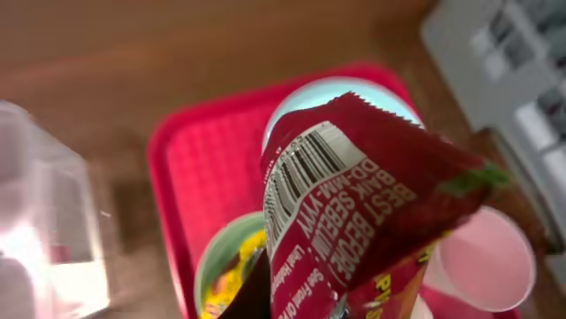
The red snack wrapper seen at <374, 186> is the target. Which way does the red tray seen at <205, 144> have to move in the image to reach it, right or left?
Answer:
Right
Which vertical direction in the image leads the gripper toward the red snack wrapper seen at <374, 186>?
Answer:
Up
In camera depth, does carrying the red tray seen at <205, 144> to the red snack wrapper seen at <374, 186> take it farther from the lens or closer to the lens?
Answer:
Closer
